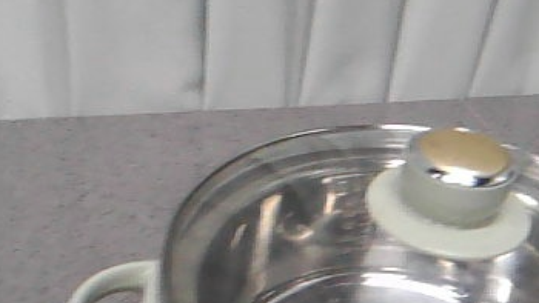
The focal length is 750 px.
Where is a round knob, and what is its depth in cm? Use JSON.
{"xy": [456, 177], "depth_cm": 29.1}
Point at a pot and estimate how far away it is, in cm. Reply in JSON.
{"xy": [351, 286], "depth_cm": 43.9}
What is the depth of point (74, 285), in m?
0.497
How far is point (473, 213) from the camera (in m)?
0.296
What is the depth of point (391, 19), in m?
0.734
